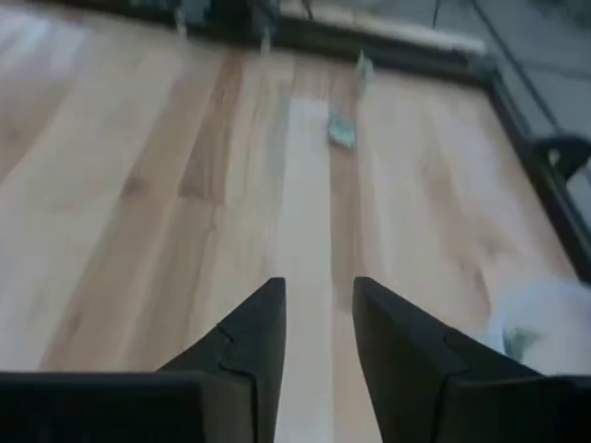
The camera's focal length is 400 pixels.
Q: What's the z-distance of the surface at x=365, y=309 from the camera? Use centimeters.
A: 9.1 cm
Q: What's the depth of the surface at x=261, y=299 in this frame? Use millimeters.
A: 89 mm
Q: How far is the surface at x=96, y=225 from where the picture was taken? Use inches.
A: 11.4 in
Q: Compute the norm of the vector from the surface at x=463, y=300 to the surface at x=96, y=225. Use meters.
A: 0.286 m
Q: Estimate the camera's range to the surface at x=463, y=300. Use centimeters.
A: 31.5 cm
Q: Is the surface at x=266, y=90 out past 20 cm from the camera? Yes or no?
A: Yes
